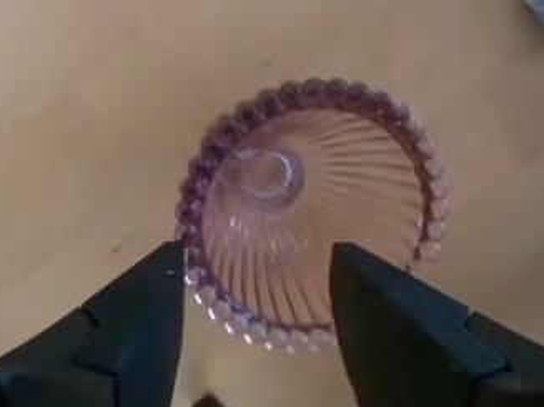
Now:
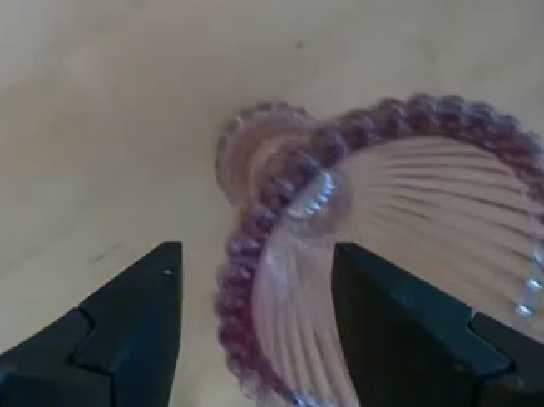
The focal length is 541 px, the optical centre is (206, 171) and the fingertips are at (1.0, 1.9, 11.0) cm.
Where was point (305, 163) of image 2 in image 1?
[234, 128]
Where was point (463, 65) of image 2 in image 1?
[407, 70]
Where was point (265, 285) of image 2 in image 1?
[228, 242]
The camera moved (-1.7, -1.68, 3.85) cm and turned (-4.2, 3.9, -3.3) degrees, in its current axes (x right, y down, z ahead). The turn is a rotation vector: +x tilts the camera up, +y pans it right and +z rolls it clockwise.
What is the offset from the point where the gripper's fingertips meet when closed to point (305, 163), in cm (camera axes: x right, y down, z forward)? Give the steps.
Same point in image 1: (234, 128)
Lens distortion: small
Corrected for the turn = (234, 128) rotated by (4.2, -3.9, 3.3) degrees = (201, 89)
Disparity in x = 201 - 305 = -104 px
Pixels from centre = 201 - 206 = -5 px
Depth = (focal length × move right - pixels from centre × move ahead) / disparity = (541 × (-1.7) - (-5) × 3.85) / (-104) = (-919.7 - (-19.25)) / (-104) = -900.45 / (-104) = 8.7 cm
Right of the camera = (x - centre x) × depth / focal length = (305 - 206) × 8.7 / 541 = 1.6 cm
Down from the camera = (y - centre y) × depth / focal length = (163 - 171) × 8.7 / 541 = -0.1 cm
Offset = (right, down, depth) - fingertips = (1.6, -0.1, 8.7) - (1.0, 1.9, 11.0) = (0.6, -2.0, -2.3) cm
Between the fingers? no
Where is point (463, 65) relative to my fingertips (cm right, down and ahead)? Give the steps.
Same point in image 1: (407, 70)
Lens distortion: small
Corrected for the turn = (407, 70) rotated by (4.2, -3.9, 3.3) degrees = (375, 42)
Disparity in x = 375 - 463 = -88 px
Pixels from centre = 375 - 206 = 169 px
Depth = (focal length × move right - pixels from centre × move ahead) / disparity = (541 × (-1.7) - 169 × 3.85) / (-88) = (-919.7 - 650.65) / (-88) = -1570.35 / (-88) = 17.8 cm
Right of the camera = (x - centre x) × depth / focal length = (463 - 206) × 17.8 / 541 = 8.5 cm
Down from the camera = (y - centre y) × depth / focal length = (65 - 171) × 17.8 / 541 = -3.5 cm
Offset = (right, down, depth) - fingertips = (8.5, -3.5, 17.8) - (1.0, 1.9, 11.0) = (7.5, -5.4, 6.8) cm
Between the fingers? no
